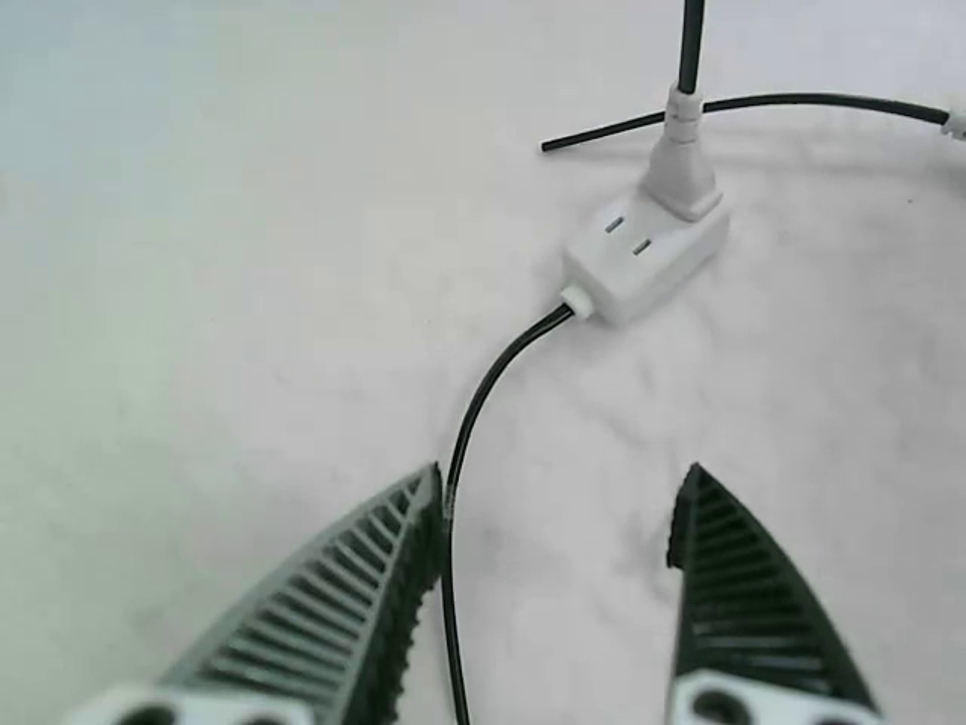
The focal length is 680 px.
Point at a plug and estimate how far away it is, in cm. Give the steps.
Position in the image: (642, 245)
Endpoints: (623, 195), (712, 255)
Apparent size = √((712 - 623)² + (255 - 195)²) = 107 px
Actual size ≈ 3.3 cm
Distance from the camera = focal length × actual size / apparent size = 680 × 3.3 / 107 = 21.0 cm
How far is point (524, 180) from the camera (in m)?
0.240
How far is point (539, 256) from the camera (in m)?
0.227
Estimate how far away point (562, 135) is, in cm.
24.4
